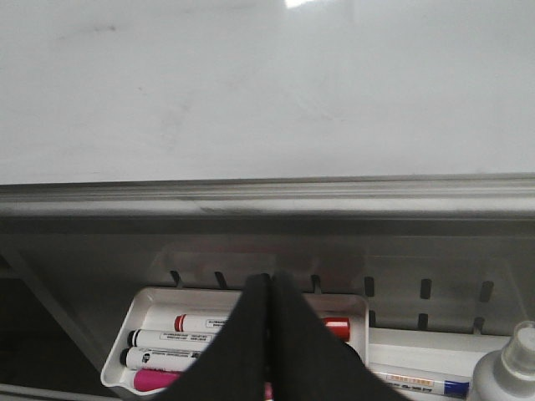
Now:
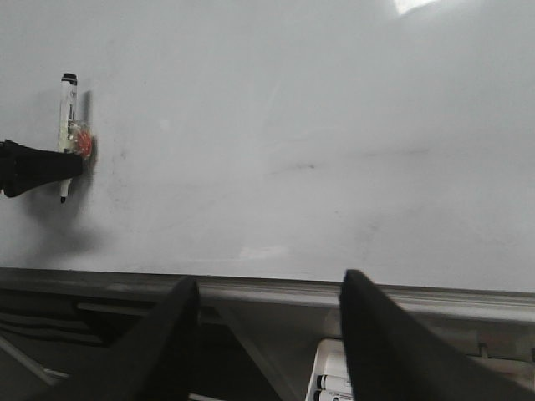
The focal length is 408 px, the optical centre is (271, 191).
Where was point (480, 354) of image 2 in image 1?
[313, 290]
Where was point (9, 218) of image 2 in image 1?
out of view
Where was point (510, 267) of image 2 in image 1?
[336, 149]
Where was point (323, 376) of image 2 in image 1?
[136, 331]
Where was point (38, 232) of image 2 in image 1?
out of view
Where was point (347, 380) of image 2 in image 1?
[167, 333]
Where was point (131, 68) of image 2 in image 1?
out of view
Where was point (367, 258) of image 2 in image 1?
[175, 149]
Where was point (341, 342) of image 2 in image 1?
[165, 291]
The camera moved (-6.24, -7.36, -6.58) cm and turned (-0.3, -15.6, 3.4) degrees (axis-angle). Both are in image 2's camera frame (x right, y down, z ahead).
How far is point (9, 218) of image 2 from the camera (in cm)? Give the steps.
In image 1: out of view, so can't triangulate
Depth ≈ 53.8 cm
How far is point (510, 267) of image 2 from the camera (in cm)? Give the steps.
In image 1: (336, 149)
Lens distortion: small
With the camera's turn undone = (336, 149) rotated by (0.3, 15.6, -3.4) degrees = (455, 136)
Parallax in y = 136 - 267 = -131 px
Pixels from centre = 136 - 191 = -55 px
Depth = (focal length * move down - pixels from centre * move ahead) / parallax = (408 * (-7.36) - (-55) * (-6.58)) / (-131) = (-3002.88 - 361.9) / (-131) = -3364.78 / (-131) = 25.7 cm
